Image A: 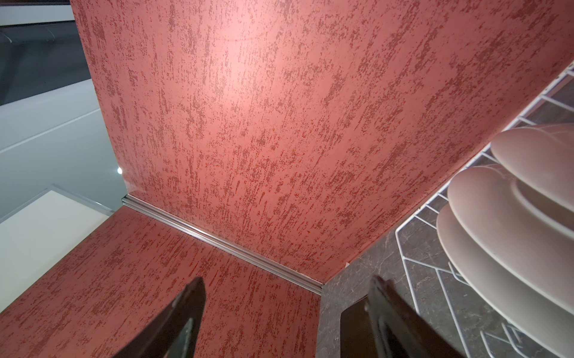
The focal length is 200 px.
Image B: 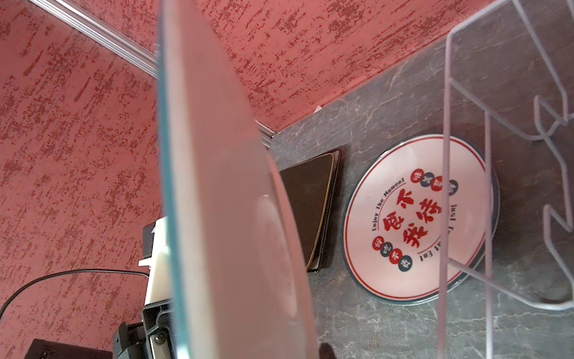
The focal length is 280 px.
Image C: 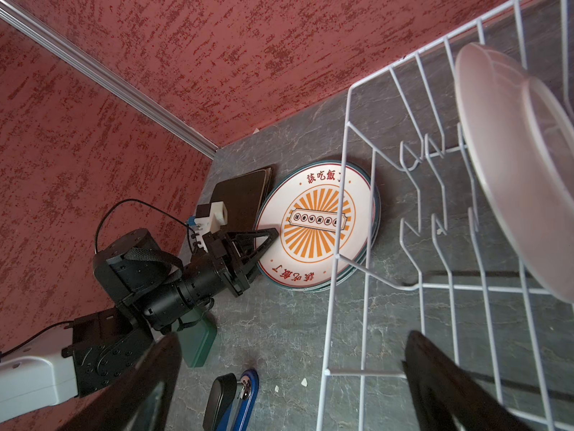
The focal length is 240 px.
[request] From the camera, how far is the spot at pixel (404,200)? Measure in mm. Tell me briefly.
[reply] I'd estimate 314 mm.
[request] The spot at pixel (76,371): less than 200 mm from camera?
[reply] No.
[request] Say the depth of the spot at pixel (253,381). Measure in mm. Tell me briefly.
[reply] It's 357 mm away.
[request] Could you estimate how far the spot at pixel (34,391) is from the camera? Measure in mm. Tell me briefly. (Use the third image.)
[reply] About 246 mm.
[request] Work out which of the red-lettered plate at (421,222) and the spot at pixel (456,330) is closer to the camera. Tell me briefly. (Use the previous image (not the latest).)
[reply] The spot at pixel (456,330) is nearer the lens.
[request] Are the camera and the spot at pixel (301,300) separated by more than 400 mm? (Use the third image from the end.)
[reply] Yes.
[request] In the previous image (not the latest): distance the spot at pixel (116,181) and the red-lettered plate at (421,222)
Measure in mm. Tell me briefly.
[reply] 640 mm
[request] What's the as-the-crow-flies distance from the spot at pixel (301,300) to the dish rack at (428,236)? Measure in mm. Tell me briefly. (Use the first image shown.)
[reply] Roughly 613 mm.
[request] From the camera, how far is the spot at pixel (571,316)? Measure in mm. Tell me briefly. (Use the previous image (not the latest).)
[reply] 197 mm from the camera.
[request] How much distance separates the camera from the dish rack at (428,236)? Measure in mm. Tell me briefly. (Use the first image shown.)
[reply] Roughly 447 mm.
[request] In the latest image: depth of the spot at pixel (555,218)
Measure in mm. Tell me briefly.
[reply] Approximately 128 mm.
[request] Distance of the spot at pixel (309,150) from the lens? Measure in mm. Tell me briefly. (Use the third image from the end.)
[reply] About 520 mm.
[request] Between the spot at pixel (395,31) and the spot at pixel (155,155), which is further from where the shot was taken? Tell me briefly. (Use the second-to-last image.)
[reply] It would be the spot at pixel (155,155).
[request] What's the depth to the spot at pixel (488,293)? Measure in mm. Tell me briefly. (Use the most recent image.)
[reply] Around 227 mm.
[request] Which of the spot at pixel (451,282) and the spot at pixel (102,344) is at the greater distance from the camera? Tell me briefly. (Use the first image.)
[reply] Farther: the spot at pixel (102,344)
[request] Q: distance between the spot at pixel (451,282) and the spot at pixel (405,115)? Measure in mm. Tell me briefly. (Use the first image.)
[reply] Just about 305 mm.
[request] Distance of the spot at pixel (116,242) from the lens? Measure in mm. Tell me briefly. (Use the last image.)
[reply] 306 mm, roughly.
